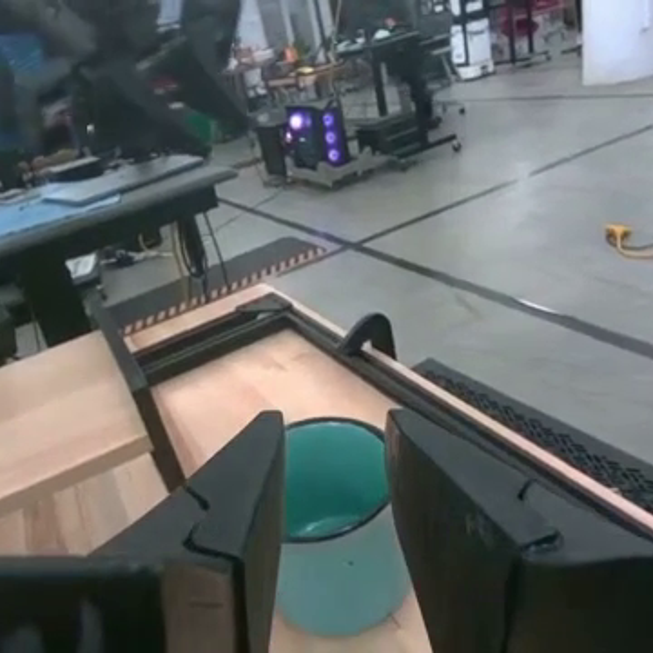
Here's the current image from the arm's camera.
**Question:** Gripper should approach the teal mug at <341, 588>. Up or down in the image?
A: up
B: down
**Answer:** B

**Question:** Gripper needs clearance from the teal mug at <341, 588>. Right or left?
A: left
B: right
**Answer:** A

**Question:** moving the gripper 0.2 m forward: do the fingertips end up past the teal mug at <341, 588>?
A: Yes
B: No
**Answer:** A

